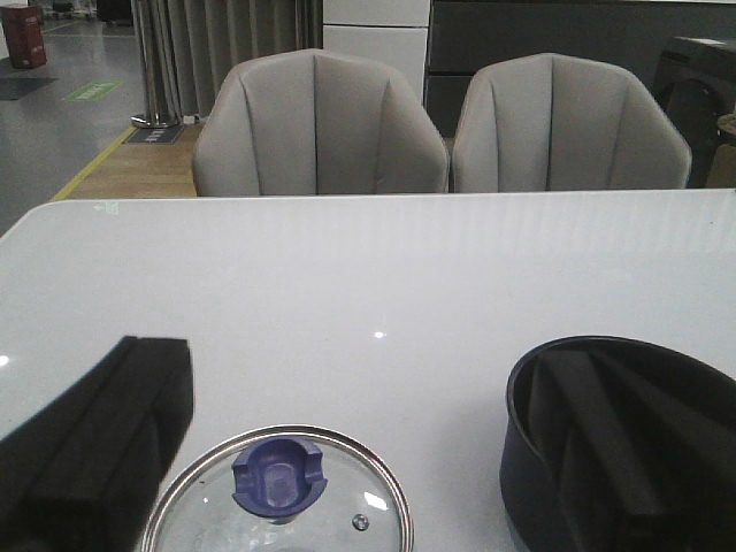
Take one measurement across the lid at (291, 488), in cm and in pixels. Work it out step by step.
Actual span ~ 16.3 cm
Edges: (169, 488), (399, 488)
Apparent span = 399 - 169 = 230 px
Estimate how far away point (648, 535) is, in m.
0.07
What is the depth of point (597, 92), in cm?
117.6
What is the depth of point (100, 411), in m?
0.08
